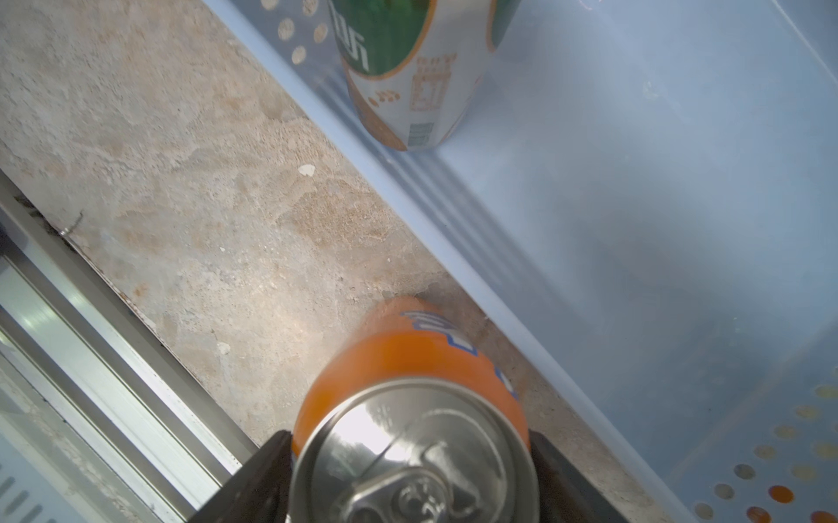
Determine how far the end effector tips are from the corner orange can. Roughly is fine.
Distance is 3 cm.

